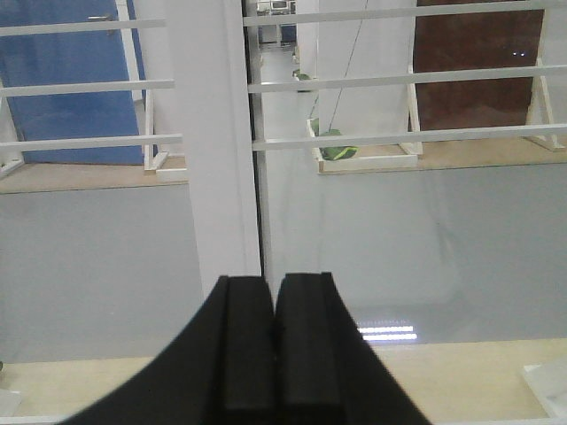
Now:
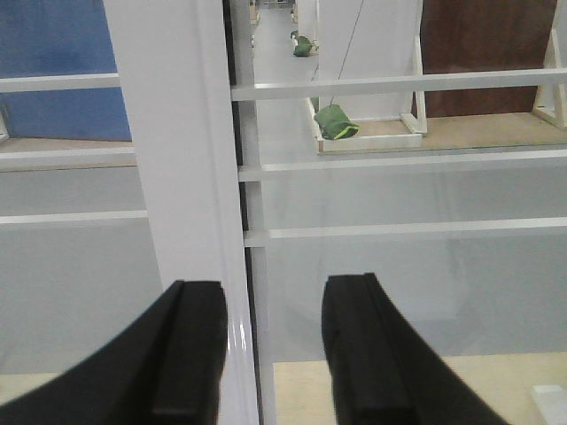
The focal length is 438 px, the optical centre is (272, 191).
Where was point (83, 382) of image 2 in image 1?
on the gripper
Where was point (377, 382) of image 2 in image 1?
on the gripper
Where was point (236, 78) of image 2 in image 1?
[245, 12]
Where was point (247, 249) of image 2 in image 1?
[253, 154]
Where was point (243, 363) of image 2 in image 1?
[250, 257]
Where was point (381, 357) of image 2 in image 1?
on the gripper
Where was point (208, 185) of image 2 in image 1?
[224, 96]
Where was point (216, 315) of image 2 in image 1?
on the gripper
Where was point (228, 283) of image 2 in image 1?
[238, 182]
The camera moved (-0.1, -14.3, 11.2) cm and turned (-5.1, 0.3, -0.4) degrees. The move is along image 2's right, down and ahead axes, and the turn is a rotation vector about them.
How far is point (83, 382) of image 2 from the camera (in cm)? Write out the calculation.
Same point in image 1: it moves with the camera, so can't triangulate
Depth ≈ 7.1 cm
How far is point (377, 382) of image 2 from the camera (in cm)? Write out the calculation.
Same point in image 1: it moves with the camera, so can't triangulate
Depth ≈ 7.5 cm
